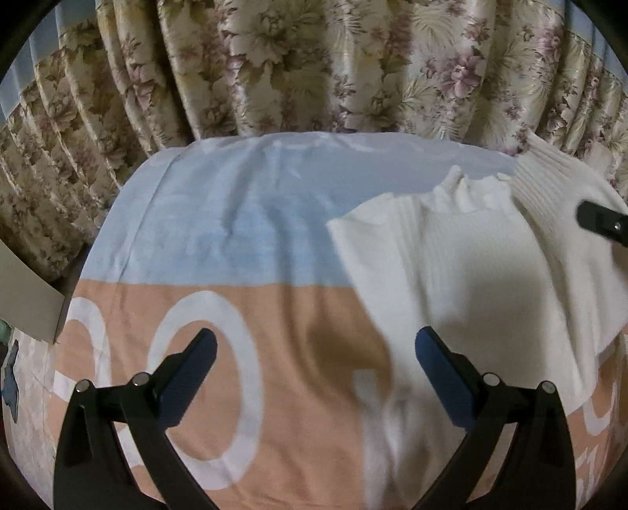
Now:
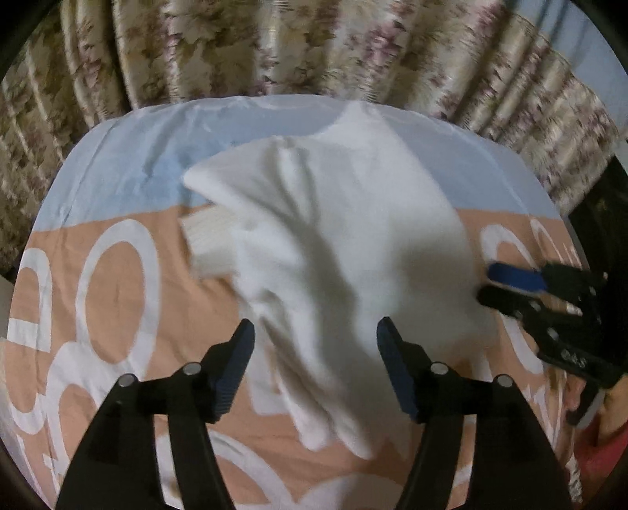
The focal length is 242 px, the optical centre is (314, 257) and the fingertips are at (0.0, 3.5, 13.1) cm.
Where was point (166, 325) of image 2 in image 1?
[271, 430]
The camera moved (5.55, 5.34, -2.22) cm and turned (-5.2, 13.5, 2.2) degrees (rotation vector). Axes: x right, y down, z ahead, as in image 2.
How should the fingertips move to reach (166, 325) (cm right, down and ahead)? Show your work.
In image 1: (271, 430)
Lens distortion: too large to triangulate
Depth ~ 15.0 cm
Right of the camera ~ -10.9 cm
Down from the camera ~ 5.1 cm
From the fingertips = (right, down, depth) - fingertips = (-10.9, 5.1, 15.0) - (0.0, 3.5, 13.1) = (-10.9, 1.6, 1.9) cm
Is that point where the fingertips would close? no
